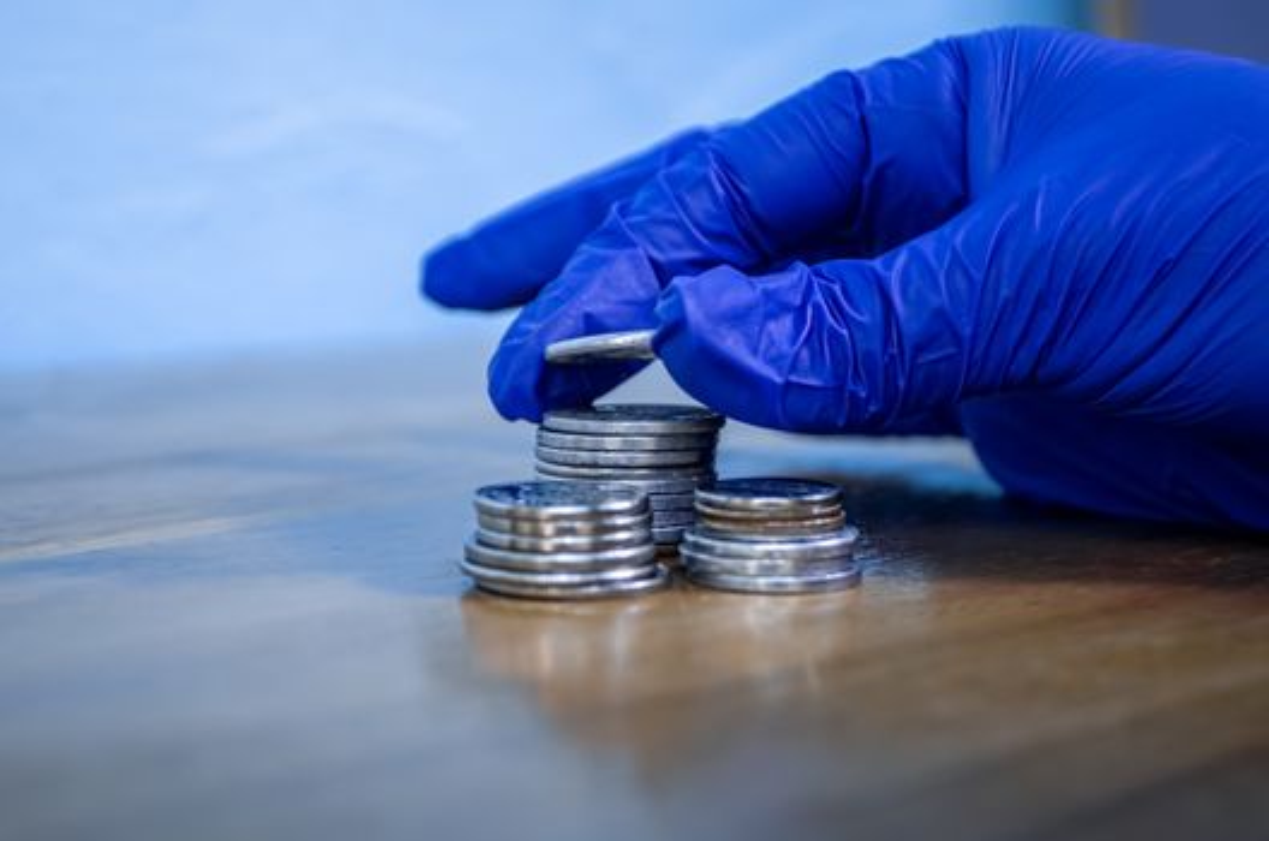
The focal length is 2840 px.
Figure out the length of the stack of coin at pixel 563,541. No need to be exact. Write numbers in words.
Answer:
one inch
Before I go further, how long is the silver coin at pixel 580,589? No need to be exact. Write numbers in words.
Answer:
one inch
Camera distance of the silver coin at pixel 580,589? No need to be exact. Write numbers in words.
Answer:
fourteen inches
